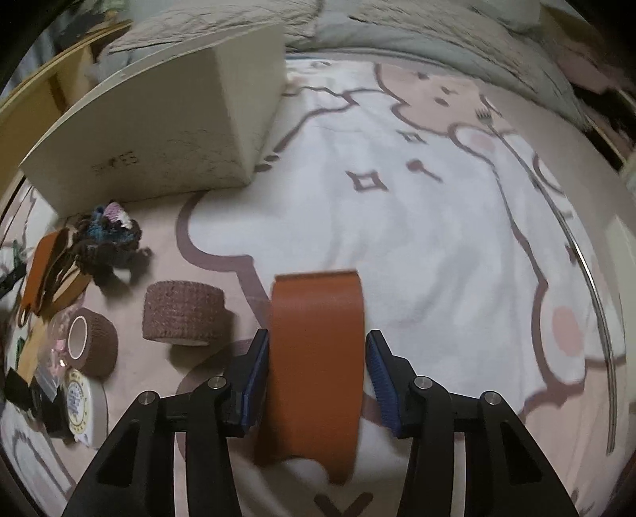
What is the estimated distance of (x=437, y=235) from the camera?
15.6cm

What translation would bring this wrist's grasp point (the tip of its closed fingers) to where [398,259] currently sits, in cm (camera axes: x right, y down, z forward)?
(4.7, -4.5, 1.8)

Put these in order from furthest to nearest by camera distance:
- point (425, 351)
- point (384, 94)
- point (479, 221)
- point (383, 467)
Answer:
point (384, 94) → point (479, 221) → point (425, 351) → point (383, 467)

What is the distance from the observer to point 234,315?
0.130 metres

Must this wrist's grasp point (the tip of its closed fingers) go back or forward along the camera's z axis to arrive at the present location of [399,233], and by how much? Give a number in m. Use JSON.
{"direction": "forward", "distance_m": 0.028}

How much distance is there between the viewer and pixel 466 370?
0.114 m

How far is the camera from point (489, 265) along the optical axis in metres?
0.146

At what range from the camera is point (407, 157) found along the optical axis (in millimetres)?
200

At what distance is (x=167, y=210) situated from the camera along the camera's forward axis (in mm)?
171

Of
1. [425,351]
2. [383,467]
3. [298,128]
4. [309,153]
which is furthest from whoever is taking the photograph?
[298,128]

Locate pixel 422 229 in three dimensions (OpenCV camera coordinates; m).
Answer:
(0.072, -0.031, 0.159)

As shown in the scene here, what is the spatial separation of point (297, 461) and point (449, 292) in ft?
0.421

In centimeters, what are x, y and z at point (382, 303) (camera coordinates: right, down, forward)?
(3.5, 1.7, 13.4)

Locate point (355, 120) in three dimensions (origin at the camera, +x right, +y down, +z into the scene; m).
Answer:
(0.039, -0.170, 0.232)

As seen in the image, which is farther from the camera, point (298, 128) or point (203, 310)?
point (298, 128)

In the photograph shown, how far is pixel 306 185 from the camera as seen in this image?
0.178 m

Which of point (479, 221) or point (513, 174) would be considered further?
point (513, 174)

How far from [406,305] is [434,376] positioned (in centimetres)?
4.4

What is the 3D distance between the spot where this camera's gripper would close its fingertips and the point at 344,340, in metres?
0.027

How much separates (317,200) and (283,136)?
0.103m

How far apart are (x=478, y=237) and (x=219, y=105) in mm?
202

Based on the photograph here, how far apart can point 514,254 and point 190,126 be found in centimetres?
25.8

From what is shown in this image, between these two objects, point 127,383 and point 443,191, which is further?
point 443,191

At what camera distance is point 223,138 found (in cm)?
14.1

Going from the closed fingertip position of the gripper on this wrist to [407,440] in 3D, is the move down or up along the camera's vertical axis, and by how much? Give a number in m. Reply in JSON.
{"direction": "down", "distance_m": 0.048}

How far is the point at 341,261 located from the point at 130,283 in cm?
14.9

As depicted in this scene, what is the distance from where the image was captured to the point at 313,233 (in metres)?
0.156
